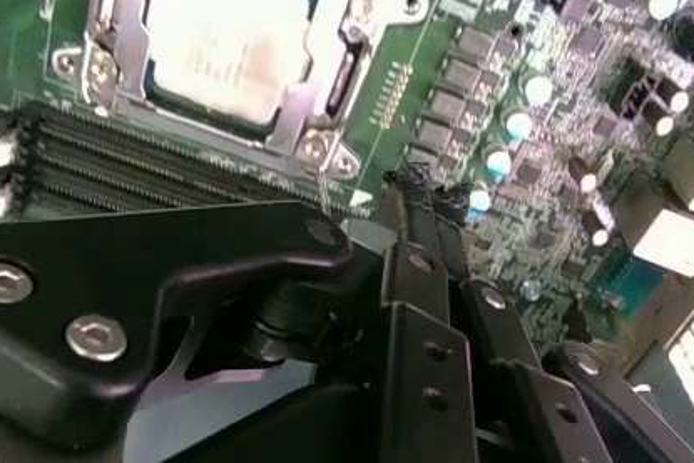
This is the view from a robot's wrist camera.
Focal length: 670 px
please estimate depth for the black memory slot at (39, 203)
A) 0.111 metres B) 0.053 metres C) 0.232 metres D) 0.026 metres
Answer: C)
